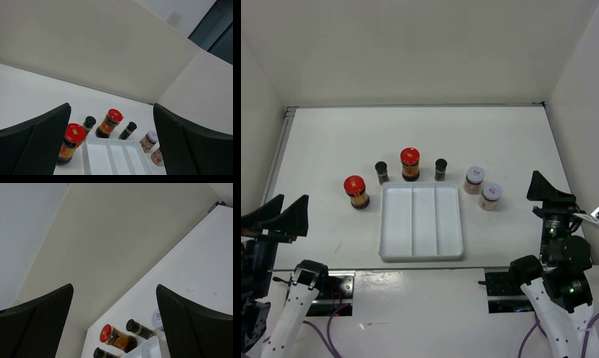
the red-capped jar seen at (116, 338) forward offset from the gripper tips along the gripper's pointing direction: 58 mm
